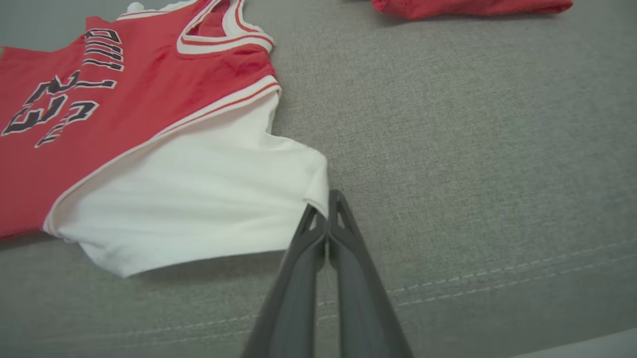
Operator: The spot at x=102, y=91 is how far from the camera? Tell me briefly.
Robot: The spot at x=102, y=91 sits about 19.9 centimetres away.
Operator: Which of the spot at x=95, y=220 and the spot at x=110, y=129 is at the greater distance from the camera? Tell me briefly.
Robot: The spot at x=110, y=129 lies farther out.
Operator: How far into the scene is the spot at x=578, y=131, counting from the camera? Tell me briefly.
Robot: 12.7 centimetres from the camera.
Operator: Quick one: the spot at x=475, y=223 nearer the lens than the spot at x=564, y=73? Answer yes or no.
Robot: Yes.
